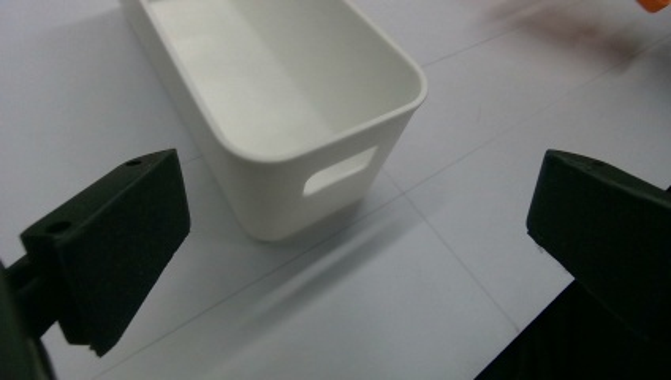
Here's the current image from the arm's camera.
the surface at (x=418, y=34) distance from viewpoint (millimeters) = 334
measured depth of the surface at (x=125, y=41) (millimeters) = 271
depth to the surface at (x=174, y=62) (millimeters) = 138
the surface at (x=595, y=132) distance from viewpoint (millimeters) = 299
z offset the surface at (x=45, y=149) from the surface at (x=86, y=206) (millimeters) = 152
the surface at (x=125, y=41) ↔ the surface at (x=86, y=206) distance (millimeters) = 272
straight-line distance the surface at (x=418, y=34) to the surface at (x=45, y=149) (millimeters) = 316
